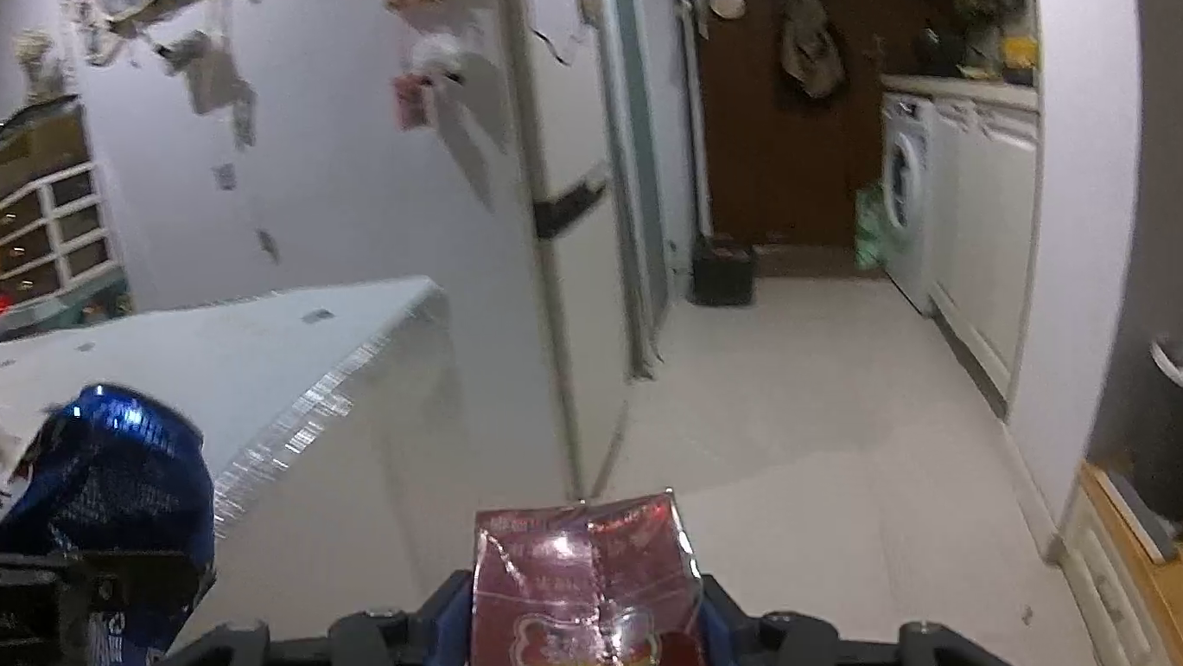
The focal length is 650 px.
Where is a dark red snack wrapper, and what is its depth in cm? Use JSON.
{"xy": [588, 607], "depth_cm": 12.5}
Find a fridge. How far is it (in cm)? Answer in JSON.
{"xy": [550, 131], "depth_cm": 109.2}
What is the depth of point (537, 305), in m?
1.192
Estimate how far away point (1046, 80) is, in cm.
97.1
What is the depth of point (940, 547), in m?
1.226
